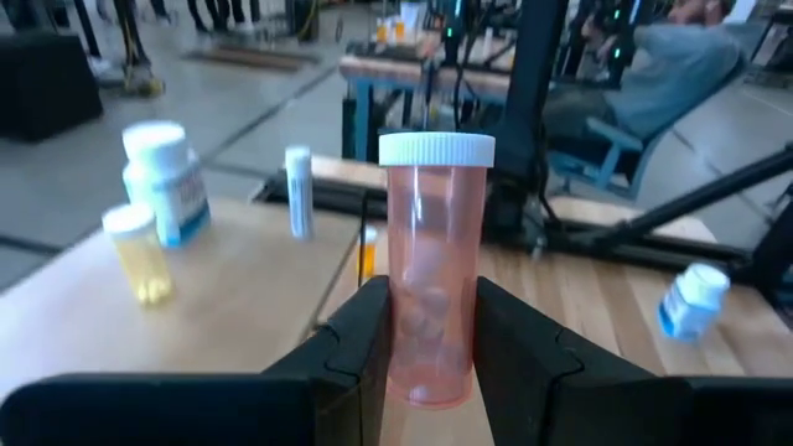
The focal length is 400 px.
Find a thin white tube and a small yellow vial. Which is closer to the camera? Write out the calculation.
Thin white tube: pixel (299, 190), depth ≈ 31.2 cm
Small yellow vial: pixel (134, 253), depth ≈ 24.5 cm
Compare the depths: 24.5 < 31.2
Closer: small yellow vial
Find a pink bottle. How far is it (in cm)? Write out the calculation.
Position in the image: (433, 273)
Endpoints: (437, 131), (437, 405)
Size in the image = 405 - 131 = 274 px
True size ≈ 6.3 cm
Depth = focal length · true size / size in the image = 400 · 6.3 / 274 = 9.2 cm
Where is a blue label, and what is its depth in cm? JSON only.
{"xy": [190, 223], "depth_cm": 31.5}
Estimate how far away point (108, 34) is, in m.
4.13
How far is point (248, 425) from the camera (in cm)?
3.5
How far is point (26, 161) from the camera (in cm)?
244.4
